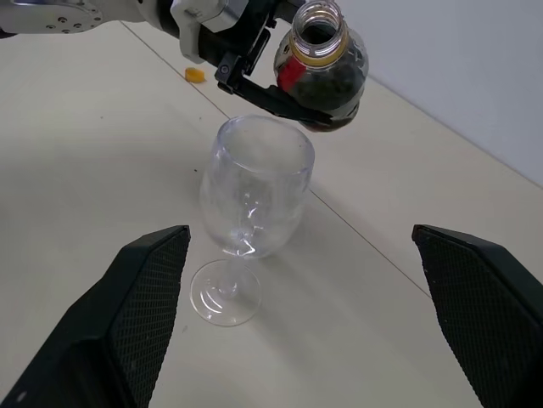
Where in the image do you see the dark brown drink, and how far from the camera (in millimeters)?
(330,84), 218 millimeters

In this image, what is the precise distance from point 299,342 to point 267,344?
0.030 metres

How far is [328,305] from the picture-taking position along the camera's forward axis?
0.329 meters

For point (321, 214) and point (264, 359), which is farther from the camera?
point (321, 214)

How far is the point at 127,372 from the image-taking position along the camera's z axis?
0.061 metres

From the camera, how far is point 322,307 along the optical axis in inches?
12.86

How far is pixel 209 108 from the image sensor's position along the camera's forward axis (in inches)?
19.65

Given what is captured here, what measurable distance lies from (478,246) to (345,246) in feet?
1.036

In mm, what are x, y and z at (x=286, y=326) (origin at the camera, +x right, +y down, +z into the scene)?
(15, 113, 304)

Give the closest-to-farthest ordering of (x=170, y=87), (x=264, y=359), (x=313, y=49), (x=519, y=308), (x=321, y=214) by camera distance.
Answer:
1. (x=519, y=308)
2. (x=313, y=49)
3. (x=264, y=359)
4. (x=321, y=214)
5. (x=170, y=87)

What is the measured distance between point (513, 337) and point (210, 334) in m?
0.256

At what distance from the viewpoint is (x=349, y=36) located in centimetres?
20.5

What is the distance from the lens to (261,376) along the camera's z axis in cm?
27.0

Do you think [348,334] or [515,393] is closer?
[515,393]

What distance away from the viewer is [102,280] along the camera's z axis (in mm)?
67

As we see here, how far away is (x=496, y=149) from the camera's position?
2.013 feet

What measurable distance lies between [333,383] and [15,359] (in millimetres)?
247

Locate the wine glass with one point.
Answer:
(252, 191)

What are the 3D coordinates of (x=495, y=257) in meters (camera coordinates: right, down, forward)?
(0.049, 0.012, 0.072)

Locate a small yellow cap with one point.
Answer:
(197, 75)
